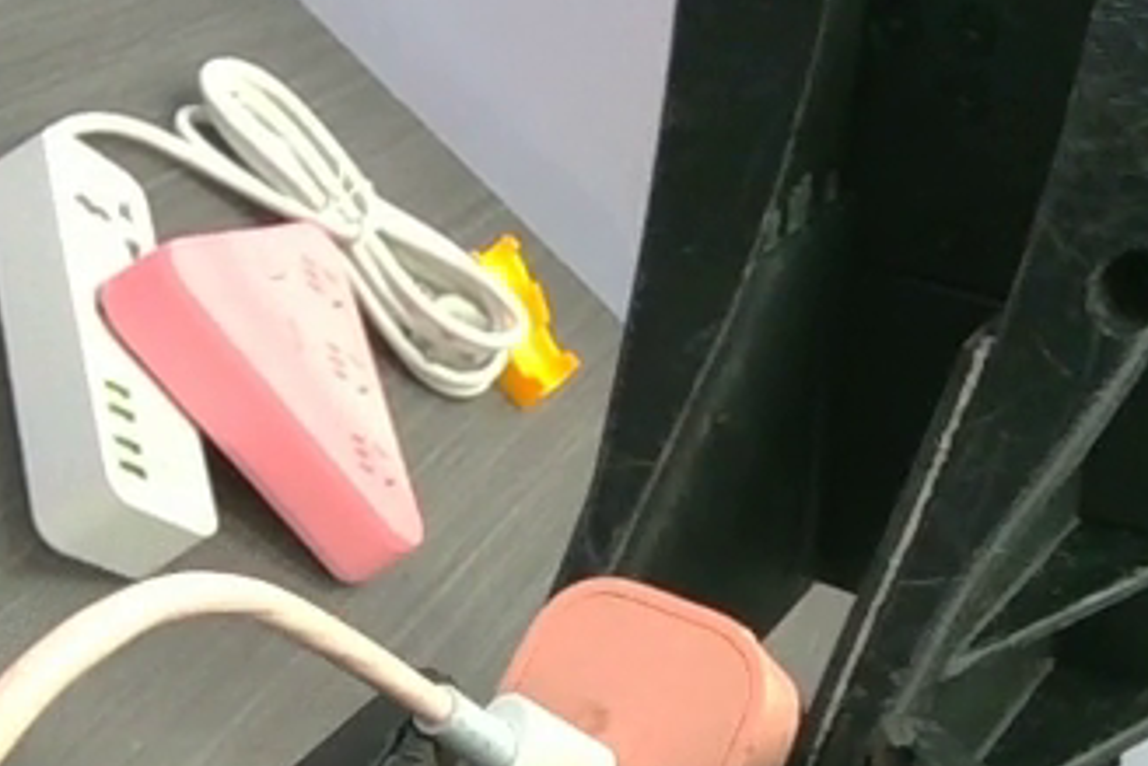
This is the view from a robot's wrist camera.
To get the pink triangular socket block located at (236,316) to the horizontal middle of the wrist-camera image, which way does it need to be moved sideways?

right

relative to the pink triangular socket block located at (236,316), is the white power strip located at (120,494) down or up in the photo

down

